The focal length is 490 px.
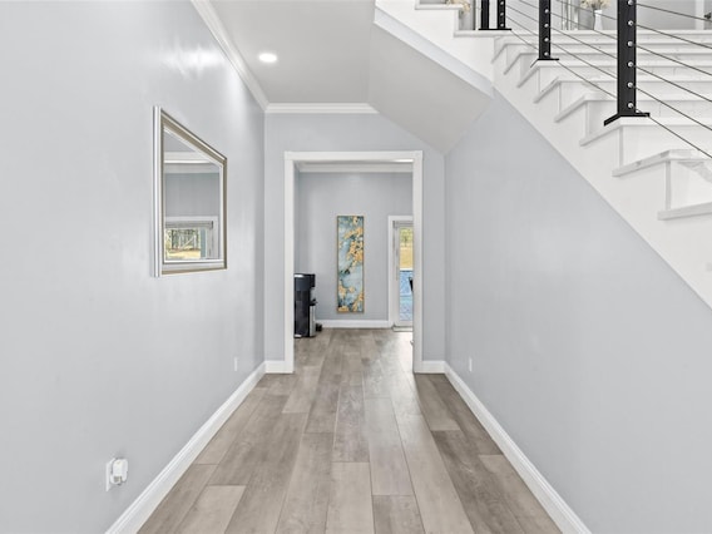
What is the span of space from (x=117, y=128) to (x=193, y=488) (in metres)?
1.69

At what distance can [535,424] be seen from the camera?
7.75 ft

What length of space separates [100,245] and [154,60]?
971 mm

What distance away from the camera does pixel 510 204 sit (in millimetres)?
2793

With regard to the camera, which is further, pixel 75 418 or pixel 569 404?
pixel 569 404

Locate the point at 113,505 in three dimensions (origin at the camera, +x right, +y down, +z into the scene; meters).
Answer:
(-0.91, 0.90, 1.83)

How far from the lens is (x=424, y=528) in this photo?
2045 millimetres

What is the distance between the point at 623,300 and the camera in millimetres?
1604

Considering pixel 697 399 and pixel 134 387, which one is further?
pixel 134 387

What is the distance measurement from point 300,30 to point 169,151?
4.87 ft

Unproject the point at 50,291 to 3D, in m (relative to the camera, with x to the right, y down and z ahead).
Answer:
(-0.90, 0.07, 1.44)

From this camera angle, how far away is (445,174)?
4809 millimetres

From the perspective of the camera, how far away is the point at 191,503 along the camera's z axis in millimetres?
2244

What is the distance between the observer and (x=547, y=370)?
7.31 ft

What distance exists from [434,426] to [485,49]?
2.45m

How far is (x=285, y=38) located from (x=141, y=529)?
3045 millimetres

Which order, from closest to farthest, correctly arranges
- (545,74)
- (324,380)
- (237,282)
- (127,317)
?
1. (127,317)
2. (545,74)
3. (237,282)
4. (324,380)

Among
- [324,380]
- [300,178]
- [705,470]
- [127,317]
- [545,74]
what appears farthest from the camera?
[300,178]

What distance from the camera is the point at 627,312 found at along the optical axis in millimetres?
1583

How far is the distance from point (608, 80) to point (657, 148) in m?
0.85

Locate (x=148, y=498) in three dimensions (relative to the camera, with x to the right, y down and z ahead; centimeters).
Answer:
(-90, 100, 212)

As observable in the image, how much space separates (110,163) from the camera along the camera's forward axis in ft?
5.92
